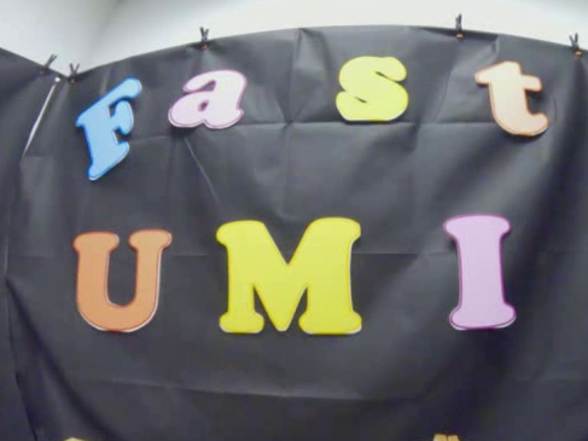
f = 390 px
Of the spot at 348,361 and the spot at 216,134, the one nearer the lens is the spot at 348,361.
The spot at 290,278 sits 91.6 centimetres from the camera.
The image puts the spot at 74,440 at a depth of 78.1 centimetres.
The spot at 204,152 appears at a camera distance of 104.7 centimetres.
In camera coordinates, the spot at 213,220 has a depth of 99.2 centimetres.
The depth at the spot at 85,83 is 127.5 centimetres.
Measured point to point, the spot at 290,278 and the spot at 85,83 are 121.9 centimetres apart.
